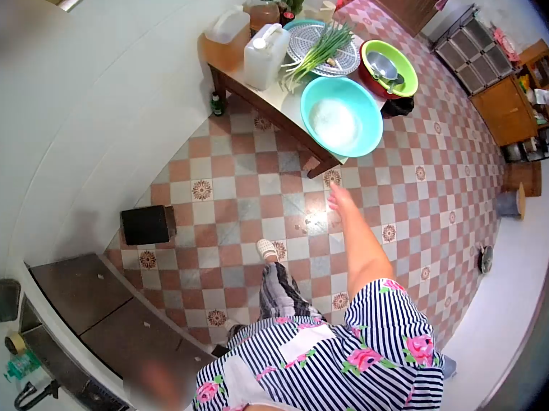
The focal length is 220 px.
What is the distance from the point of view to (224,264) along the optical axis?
51.98 inches

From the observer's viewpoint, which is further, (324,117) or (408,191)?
(408,191)

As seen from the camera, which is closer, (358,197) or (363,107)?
(363,107)

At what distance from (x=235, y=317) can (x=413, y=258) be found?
57.42 inches

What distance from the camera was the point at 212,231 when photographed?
133.6 cm

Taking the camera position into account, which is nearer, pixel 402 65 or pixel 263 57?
pixel 263 57

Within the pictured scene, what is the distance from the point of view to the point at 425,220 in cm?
160.2

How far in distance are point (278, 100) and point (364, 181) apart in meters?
0.934

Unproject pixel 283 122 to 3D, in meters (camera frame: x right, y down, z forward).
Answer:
(0.066, -0.555, 1.417)

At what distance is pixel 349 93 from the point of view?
2.810ft

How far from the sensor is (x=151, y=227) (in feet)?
3.477

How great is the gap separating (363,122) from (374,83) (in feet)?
1.020

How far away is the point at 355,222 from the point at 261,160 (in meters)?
1.006

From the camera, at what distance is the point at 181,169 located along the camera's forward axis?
1344mm

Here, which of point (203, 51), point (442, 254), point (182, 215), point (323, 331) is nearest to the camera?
point (323, 331)

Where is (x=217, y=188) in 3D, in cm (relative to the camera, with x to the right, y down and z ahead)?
(-35.8, -10.5, 135.4)

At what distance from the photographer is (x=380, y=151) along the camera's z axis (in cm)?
157.1

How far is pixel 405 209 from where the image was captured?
5.122ft

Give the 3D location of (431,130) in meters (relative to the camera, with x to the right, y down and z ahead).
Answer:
(1.586, -0.711, 1.689)

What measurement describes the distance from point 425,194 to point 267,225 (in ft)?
4.669

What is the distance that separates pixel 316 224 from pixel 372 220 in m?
0.420

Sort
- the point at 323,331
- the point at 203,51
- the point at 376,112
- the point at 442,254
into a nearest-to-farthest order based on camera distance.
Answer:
the point at 323,331 < the point at 203,51 < the point at 376,112 < the point at 442,254

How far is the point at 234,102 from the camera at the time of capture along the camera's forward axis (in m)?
1.393
